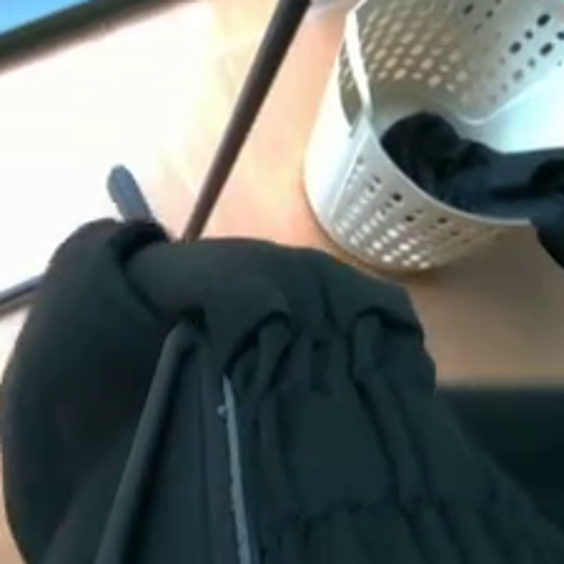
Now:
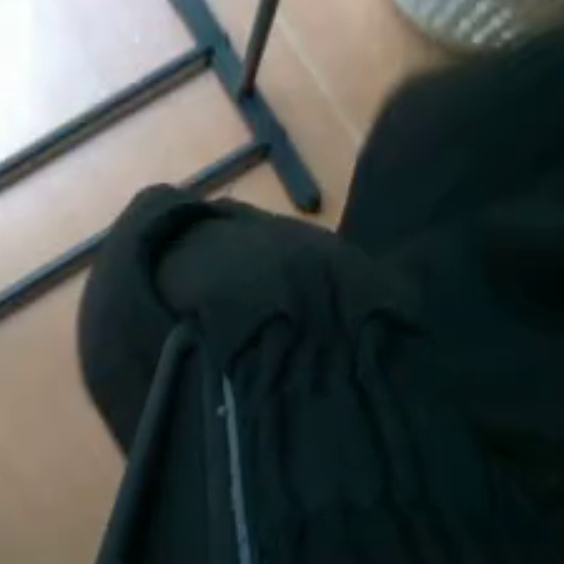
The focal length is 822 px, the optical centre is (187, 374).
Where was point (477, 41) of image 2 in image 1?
[388, 259]
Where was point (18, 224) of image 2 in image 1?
out of view
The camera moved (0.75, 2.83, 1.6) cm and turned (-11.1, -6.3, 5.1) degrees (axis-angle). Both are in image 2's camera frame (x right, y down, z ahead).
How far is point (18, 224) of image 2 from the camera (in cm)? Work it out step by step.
Same point in image 1: out of view, so can't triangulate
Depth by eye ≈ 122.3 cm
